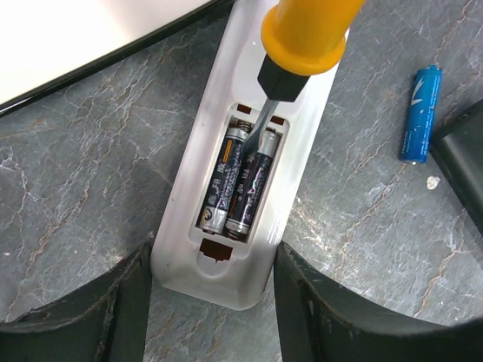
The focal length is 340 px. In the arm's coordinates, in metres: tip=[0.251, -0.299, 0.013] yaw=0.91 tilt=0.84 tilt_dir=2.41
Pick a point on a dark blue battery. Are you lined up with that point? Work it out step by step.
Dark blue battery: pixel (428, 77)
Going straight down, the gripper lands at: (213, 253)
Gap right in the image ≈ 0.096 m
Gap up in the image ≈ 0.077 m
Image right, in the arm's axes = (cos(yaw), sin(yaw)) = (cos(0.91), sin(0.91)) = (0.614, 0.790)
Image up, in the arm's axes = (-sin(yaw), cos(yaw)) = (-0.790, 0.614)
Move = gap right × image right + gap up × image up = 0.096 × (0.614, 0.790) + 0.077 × (-0.790, 0.614) = (-0.002, 0.123) m
Goal = tip + move = (0.251, -0.299) + (-0.002, 0.123) = (0.249, -0.176) m
Length of the move = √((-0.002)² + 0.123²) = 0.123 m
Lined up (within 0.02 m)? 0.123 ≥ 0.02, so no
